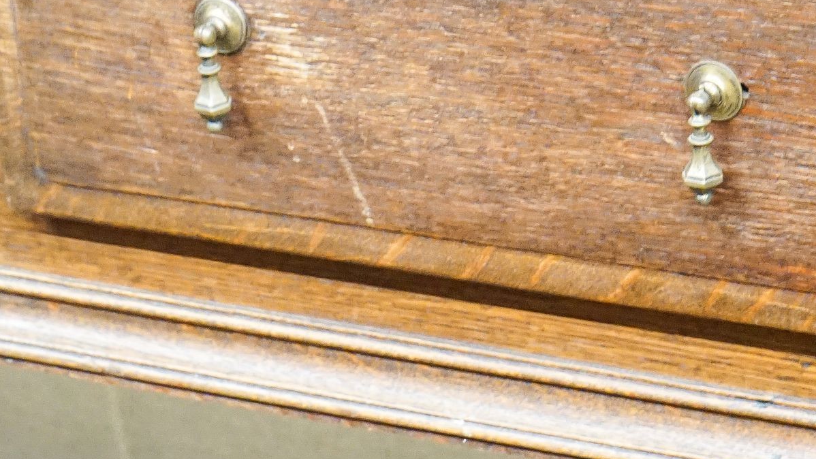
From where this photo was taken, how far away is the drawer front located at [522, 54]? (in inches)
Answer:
60.0 inches.
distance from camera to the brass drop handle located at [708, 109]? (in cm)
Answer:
148.4 centimetres.
